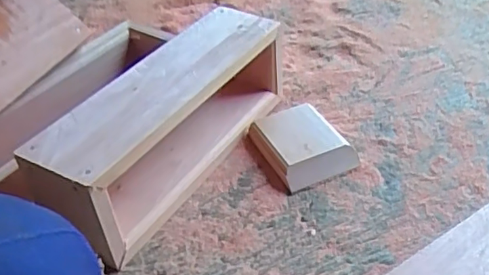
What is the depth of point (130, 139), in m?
0.665
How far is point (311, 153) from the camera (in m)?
0.753
